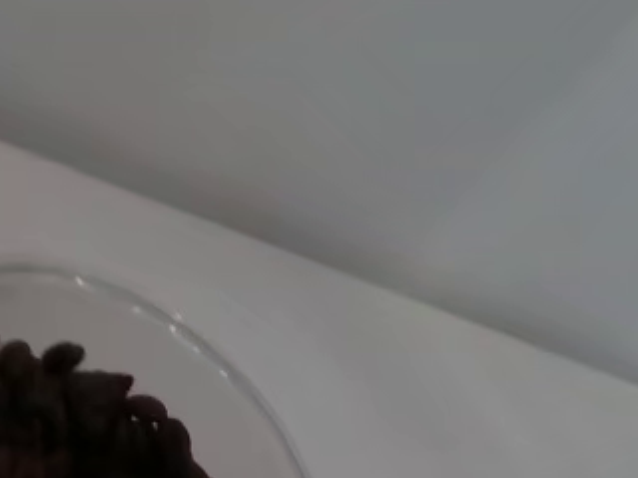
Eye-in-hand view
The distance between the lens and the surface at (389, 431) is 47 cm.
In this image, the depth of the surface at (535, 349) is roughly 66 cm.
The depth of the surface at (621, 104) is 57 cm.
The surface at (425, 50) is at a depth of 50 cm.
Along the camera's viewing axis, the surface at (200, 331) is 42 cm out.
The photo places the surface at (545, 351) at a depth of 67 cm.
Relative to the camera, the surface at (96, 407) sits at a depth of 24 cm.
